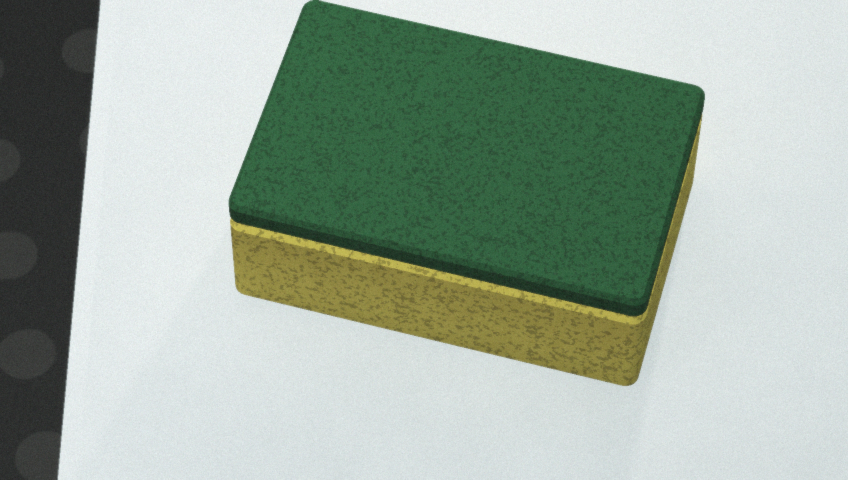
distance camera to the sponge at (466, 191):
61 centimetres
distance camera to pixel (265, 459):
62 centimetres
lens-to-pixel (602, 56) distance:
67 centimetres
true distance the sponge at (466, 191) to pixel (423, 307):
3 centimetres
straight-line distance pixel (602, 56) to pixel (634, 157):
6 centimetres
